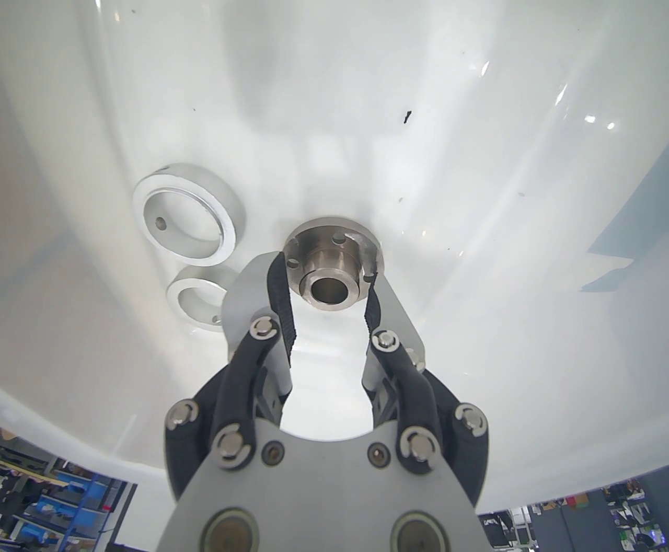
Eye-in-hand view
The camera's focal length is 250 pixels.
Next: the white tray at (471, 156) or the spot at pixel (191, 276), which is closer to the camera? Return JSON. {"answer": "white tray at (471, 156)"}
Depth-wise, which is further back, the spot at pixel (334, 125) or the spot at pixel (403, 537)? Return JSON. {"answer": "spot at pixel (334, 125)"}
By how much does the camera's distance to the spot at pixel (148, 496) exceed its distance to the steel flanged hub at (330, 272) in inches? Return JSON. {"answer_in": 19.3}
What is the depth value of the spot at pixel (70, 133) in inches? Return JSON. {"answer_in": 4.1}
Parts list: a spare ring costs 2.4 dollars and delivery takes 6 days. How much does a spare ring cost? A spare ring costs 2.4 dollars.
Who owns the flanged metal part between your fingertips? I can't tell who owns it from the photo.
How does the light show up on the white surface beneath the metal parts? As bright, glossy reflections
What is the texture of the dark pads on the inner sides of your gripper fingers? Ridged, with small teeth
